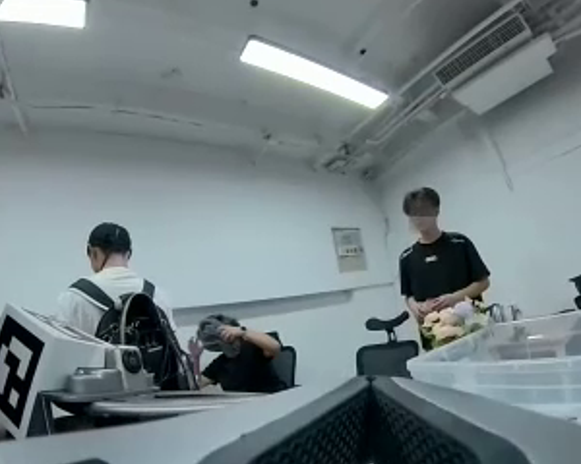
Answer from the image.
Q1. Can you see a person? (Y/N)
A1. Y.

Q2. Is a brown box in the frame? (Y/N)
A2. N.

